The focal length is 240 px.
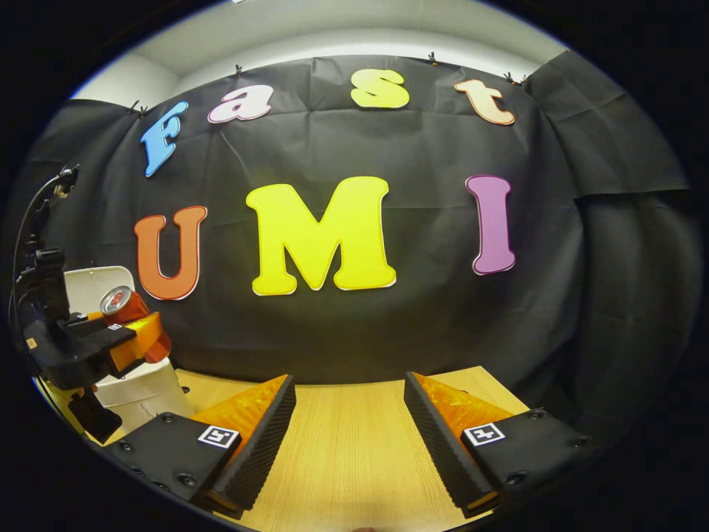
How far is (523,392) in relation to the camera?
0.636 m

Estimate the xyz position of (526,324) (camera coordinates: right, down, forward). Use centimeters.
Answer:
(55.2, 20.5, 59.5)

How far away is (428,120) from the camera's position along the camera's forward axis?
564 millimetres

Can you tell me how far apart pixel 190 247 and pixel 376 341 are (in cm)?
60.2

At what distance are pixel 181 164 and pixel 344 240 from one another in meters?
0.633

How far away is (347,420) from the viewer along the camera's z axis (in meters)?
0.455

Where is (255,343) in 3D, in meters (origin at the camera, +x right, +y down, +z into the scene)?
(-0.272, 0.239, 0.578)

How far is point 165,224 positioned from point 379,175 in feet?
2.172

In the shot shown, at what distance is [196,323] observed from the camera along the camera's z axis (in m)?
0.566

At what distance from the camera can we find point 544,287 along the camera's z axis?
576 mm

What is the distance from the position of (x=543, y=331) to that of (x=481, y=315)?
0.998 feet

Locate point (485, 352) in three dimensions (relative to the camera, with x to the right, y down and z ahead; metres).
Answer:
(0.411, 0.303, 0.614)

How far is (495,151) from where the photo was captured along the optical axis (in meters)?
0.551

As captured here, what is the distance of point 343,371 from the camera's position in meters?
0.612

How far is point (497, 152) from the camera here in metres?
0.550

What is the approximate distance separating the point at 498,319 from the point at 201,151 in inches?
43.14

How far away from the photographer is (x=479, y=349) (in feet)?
2.007

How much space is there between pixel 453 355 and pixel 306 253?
0.531 metres
